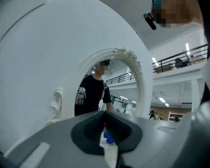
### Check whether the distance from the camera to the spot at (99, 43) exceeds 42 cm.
no

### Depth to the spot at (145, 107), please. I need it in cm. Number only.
43.2

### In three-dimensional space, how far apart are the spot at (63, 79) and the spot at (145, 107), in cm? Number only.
60.9

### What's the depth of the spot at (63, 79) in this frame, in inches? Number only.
8.7

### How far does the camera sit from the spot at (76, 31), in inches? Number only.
9.7

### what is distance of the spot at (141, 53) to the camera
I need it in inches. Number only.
22.8

